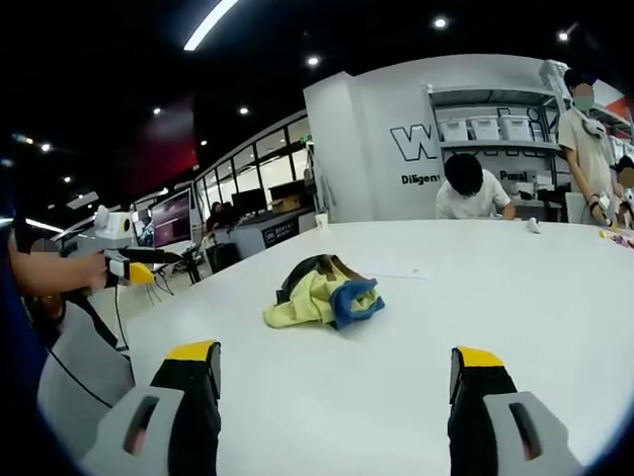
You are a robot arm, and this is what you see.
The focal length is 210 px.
<question>Depth estimate for the surface at (393, 323), please. (Unit: centimetres) Reply in plain English.</question>
<answer>The depth is 31.7 centimetres.</answer>
<question>The surface at (487, 287) or the surface at (400, 187), farther from camera? Reply in plain English.</question>
<answer>the surface at (400, 187)</answer>
<question>Need depth of the surface at (433, 180) from the camera. (Unit: centimetres) Reply in plain English.</question>
<answer>It's roughly 227.2 centimetres from the lens.</answer>
<question>So is the surface at (350, 236) further from the camera than 50 centimetres, would you say? Reply YES or NO.</question>
<answer>YES</answer>
<question>Is the surface at (373, 177) more than 500 centimetres from where the picture was taken? Reply YES or NO.</question>
<answer>NO</answer>
<question>From where this photo was taken, how far away is the surface at (256, 317), in centimetres? Reply in plain English.</question>
<answer>It's roughly 41.5 centimetres from the lens.</answer>
<question>Give an estimate of the distance between the surface at (256, 317) and the surface at (433, 180). (Unit: centimetres) Reply in plain English.</question>
<answer>Approximately 257.1 centimetres.</answer>
